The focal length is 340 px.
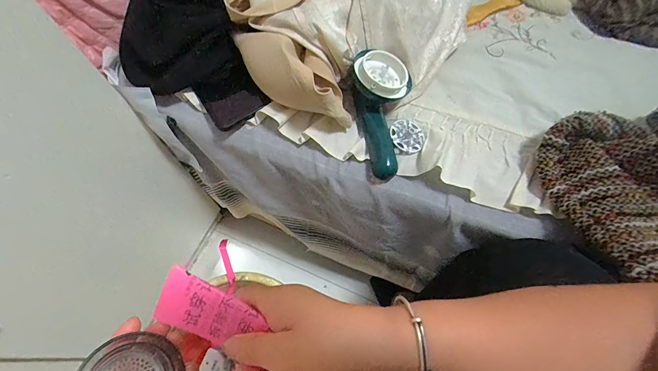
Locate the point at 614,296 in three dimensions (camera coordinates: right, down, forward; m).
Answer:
(0.213, 0.082, 0.255)

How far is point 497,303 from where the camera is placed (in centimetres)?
26.1

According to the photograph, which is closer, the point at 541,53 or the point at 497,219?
the point at 497,219

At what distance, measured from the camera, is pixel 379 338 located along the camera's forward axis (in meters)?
0.228

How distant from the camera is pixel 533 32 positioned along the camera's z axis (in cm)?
56.9

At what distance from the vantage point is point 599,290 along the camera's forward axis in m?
0.263

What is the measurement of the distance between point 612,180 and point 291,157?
0.353 m

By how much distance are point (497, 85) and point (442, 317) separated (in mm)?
365

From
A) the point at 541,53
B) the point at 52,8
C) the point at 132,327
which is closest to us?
the point at 132,327

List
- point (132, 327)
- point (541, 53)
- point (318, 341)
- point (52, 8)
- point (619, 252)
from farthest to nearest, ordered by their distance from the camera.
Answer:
point (541, 53) > point (52, 8) > point (619, 252) > point (132, 327) > point (318, 341)

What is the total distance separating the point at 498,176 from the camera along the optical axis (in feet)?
1.312

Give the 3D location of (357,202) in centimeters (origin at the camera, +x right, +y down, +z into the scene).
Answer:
(3.7, 2.2, 44.7)

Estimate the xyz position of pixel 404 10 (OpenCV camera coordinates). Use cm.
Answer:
(9.6, -22.4, 43.8)

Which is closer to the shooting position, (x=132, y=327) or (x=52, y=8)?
(x=132, y=327)

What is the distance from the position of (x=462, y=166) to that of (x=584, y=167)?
0.411ft

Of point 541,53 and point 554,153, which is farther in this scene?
point 541,53

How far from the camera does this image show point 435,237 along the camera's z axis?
1.488 ft

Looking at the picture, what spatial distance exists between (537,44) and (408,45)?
10.60 inches

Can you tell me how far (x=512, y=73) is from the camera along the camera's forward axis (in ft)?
1.632

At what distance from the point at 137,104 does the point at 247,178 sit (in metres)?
0.180

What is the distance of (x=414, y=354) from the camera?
0.222 meters

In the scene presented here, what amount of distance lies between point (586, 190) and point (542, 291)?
153 millimetres

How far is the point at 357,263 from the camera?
2.214 feet
